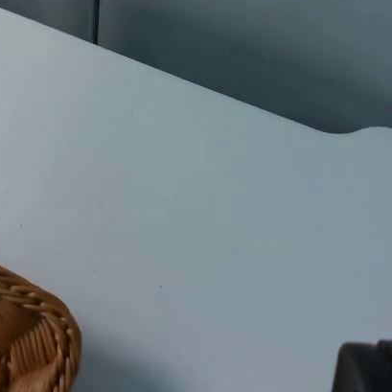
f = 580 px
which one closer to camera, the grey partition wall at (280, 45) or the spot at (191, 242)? the spot at (191, 242)
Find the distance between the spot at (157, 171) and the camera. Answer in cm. About 45.2 cm.
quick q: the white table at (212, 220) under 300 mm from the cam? no
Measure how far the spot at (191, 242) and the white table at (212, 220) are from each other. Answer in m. My estimate is 0.026 m.
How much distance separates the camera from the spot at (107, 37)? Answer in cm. Around 56.2 cm.
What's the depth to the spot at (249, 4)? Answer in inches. The spot at (249, 4) sits about 19.5 in away.
